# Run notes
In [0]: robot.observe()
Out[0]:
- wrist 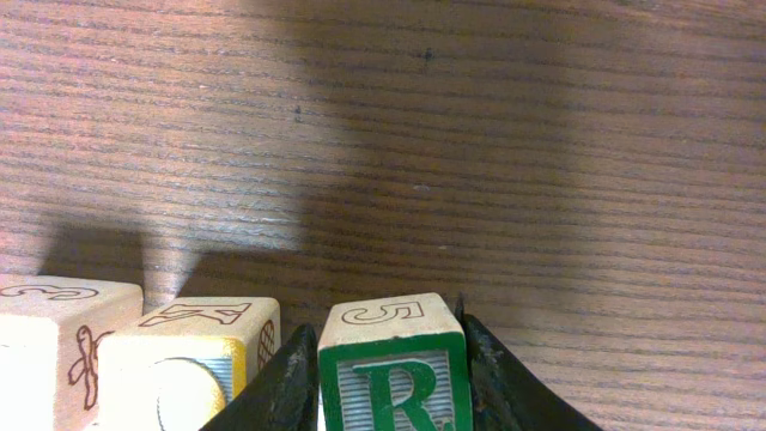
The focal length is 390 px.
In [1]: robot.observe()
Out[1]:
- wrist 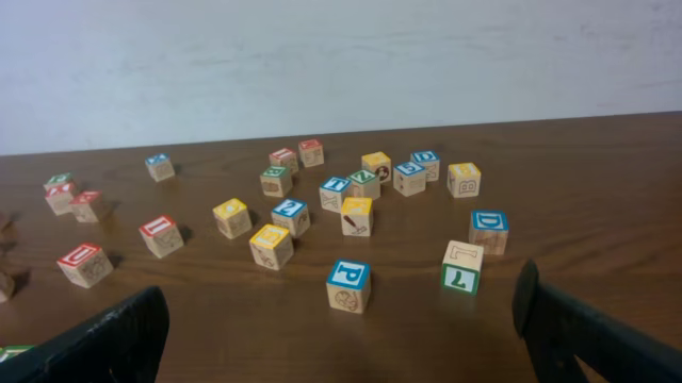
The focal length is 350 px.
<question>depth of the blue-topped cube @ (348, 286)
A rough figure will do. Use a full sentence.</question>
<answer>The blue-topped cube @ (348, 286) lies at roughly 28 cm from the camera.</answer>
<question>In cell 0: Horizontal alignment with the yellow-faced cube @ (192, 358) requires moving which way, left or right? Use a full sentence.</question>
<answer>In the photo, the yellow-faced cube @ (192, 358) is found to the left of the gripper.</answer>
